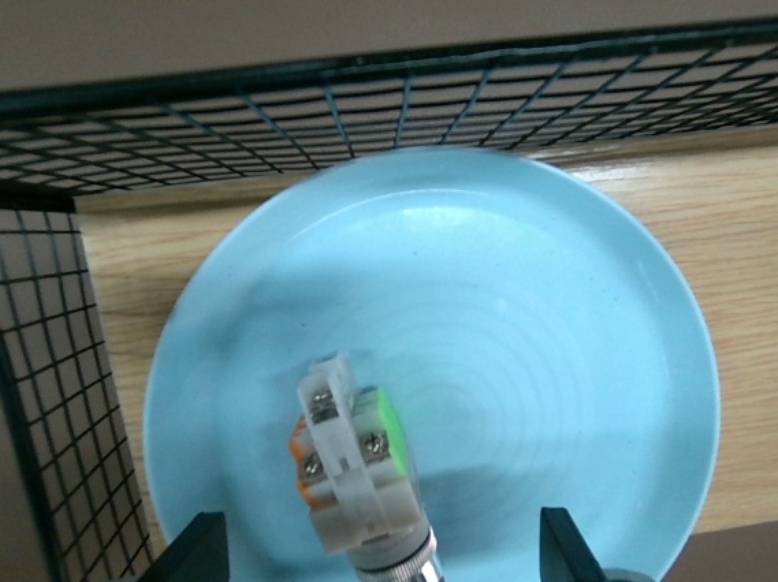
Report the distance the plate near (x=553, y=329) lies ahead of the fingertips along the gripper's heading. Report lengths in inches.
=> ~1.1 in
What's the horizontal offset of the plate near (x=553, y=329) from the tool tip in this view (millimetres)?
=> 57 mm right
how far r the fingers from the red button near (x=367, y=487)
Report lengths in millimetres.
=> ~18 mm
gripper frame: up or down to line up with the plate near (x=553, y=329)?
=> up
